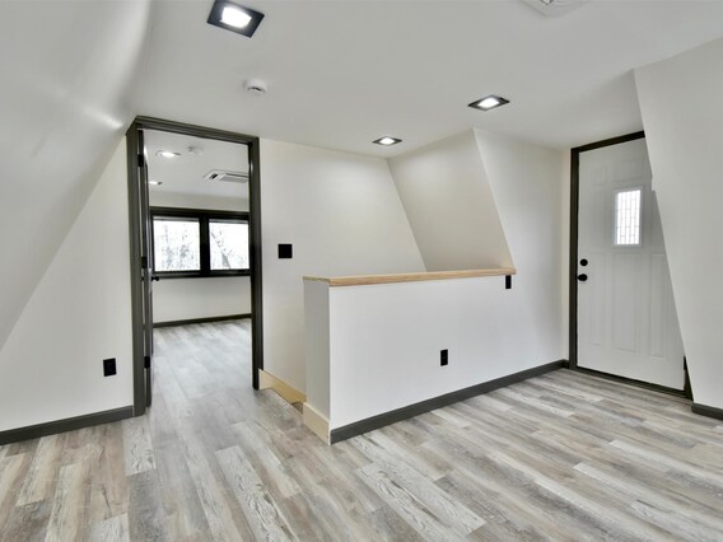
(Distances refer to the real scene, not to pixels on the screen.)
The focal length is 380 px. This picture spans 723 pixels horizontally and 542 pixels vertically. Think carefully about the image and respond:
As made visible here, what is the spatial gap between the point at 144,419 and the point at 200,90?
7.04 feet

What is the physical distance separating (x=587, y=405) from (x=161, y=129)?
363 cm

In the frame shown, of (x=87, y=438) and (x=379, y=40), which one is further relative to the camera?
(x=87, y=438)

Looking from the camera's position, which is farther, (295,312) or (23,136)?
(295,312)

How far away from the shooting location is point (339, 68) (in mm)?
1930

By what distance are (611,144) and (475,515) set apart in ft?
10.2

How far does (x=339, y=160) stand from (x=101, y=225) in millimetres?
1967

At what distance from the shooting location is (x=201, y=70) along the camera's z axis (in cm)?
192

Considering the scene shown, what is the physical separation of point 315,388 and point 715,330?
245cm

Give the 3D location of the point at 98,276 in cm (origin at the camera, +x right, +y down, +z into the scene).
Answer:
(-172, 4, 244)

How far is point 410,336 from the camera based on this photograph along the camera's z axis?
2.56 metres

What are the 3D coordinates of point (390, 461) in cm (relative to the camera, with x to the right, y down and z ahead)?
(15, 102, 203)

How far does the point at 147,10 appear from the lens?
1.38m

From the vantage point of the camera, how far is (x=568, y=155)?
357 cm

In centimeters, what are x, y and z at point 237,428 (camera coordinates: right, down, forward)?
(-80, 101, 242)

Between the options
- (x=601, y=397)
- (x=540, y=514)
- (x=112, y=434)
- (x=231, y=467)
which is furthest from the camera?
(x=601, y=397)

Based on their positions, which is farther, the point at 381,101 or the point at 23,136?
the point at 381,101

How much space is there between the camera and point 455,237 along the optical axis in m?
3.59

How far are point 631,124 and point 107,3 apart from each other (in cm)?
331

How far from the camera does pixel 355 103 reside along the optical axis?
7.83 feet

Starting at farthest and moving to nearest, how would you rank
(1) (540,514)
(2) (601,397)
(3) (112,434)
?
(2) (601,397), (3) (112,434), (1) (540,514)

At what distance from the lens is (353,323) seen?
2291 mm

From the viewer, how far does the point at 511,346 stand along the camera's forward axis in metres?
3.24
